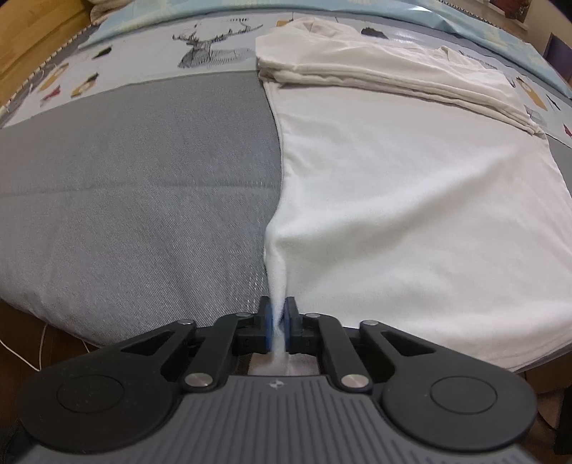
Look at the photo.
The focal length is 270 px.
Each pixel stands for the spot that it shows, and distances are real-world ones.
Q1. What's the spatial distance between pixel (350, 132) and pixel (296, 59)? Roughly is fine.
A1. ~0.14 m

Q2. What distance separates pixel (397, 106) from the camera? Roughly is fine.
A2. ~0.27 m

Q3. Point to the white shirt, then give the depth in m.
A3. (411, 214), 0.20 m

